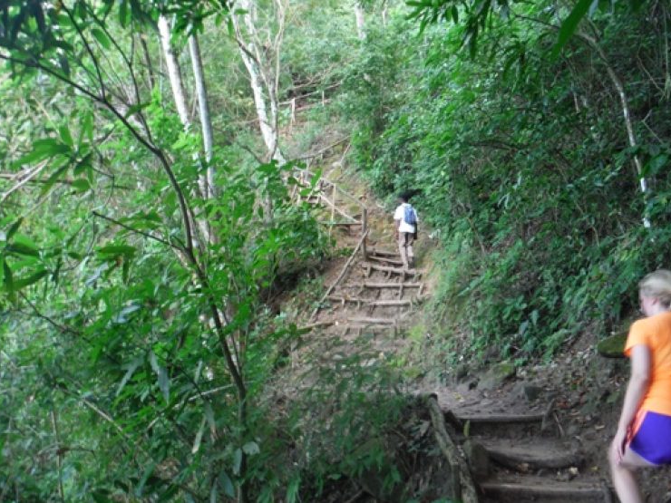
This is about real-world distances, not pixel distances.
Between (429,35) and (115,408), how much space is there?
332 inches

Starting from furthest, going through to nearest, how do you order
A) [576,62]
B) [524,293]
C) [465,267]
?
[465,267]
[524,293]
[576,62]

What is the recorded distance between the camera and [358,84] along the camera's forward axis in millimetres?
15159

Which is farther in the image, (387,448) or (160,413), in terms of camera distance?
(387,448)

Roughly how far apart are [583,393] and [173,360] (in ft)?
14.3

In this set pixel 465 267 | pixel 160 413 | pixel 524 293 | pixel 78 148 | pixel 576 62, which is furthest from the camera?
pixel 465 267

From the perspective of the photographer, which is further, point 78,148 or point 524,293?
point 524,293

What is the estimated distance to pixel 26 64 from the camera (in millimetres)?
2994

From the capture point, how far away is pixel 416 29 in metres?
12.1

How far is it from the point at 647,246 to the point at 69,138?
4.98m

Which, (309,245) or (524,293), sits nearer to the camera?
(309,245)

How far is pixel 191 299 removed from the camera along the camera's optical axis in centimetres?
384

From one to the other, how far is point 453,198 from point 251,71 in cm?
603

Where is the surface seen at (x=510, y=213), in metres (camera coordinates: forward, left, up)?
(8.64, -2.46, 0.53)

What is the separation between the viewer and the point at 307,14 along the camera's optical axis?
62.9 ft

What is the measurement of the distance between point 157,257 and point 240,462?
4.80ft

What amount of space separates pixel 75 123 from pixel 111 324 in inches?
266

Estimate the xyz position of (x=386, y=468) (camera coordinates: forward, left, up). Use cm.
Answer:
(501, -41, -175)

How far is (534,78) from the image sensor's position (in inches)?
252

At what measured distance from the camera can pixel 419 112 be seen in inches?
415

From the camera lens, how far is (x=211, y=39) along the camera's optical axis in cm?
1567

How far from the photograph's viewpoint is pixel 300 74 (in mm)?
19999

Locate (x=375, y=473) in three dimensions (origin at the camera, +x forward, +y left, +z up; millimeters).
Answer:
(5110, -333, -1833)
